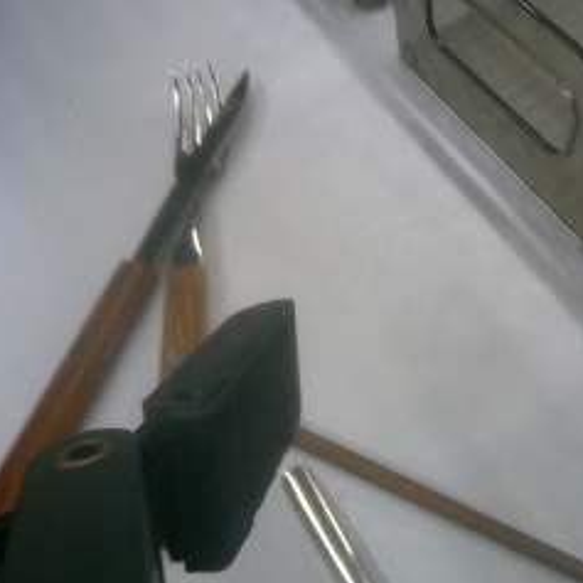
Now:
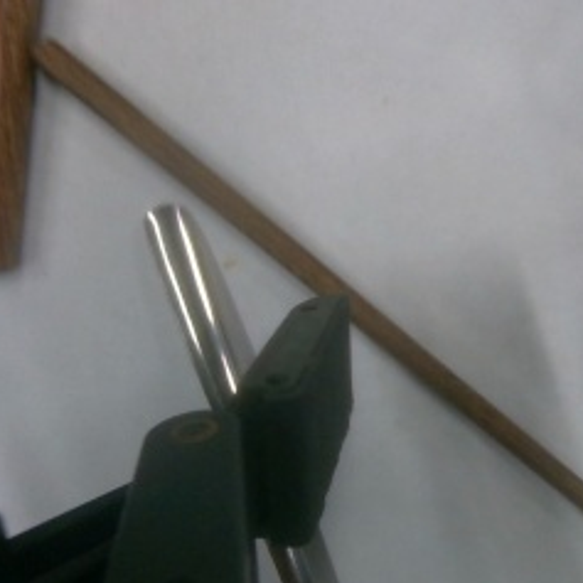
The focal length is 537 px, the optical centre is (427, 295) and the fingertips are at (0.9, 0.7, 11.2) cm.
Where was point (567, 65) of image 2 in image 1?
[519, 305]
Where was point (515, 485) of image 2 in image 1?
out of view
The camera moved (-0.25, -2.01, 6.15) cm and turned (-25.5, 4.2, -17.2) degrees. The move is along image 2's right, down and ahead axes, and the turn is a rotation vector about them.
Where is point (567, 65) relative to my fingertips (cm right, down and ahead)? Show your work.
Same point in image 1: (519, 305)
Lens distortion: small
With the camera's turn undone = (519, 305) rotated by (25.5, -4.2, 17.2) degrees = (515, 80)
Disparity in x = 515 - 567 = -52 px
Pixels from centre = 515 - 427 = 88 px
Depth = (focal length * move right - pixels from centre * move ahead) / disparity = (537 * (-0.25) - 88 * 6.15) / (-52) = (-134.25 - 541.2) / (-52) = -675.45 / (-52) = 13.0 cm
Right of the camera = (x - centre x) * depth / focal length = (567 - 427) * 13.0 / 537 = 3.4 cm
Down from the camera = (y - centre y) * depth / focal length = (65 - 295) * 13.0 / 537 = -5.6 cm
From the fingertips = (right, down, depth) - fingertips = (3.4, -5.6, 13.0) - (0.9, 0.7, 11.2) = (2.5, -6.3, 1.8) cm
Between the fingers? no
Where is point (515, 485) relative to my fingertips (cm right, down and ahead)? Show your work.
Same point in image 1: out of view, so can't triangulate
Depth ~ 13.0 cm
Right of the camera = (x - centre x) * depth / focal length = (515 - 427) * 13.0 / 537 = 2.1 cm
Down from the camera = (y - centre y) * depth / focal length = (485 - 295) * 13.0 / 537 = 4.6 cm
From the fingertips = (right, down, depth) - fingertips = (2.1, 4.6, 13.0) - (0.9, 0.7, 11.2) = (1.2, 3.9, 1.8) cm
Between the fingers? no
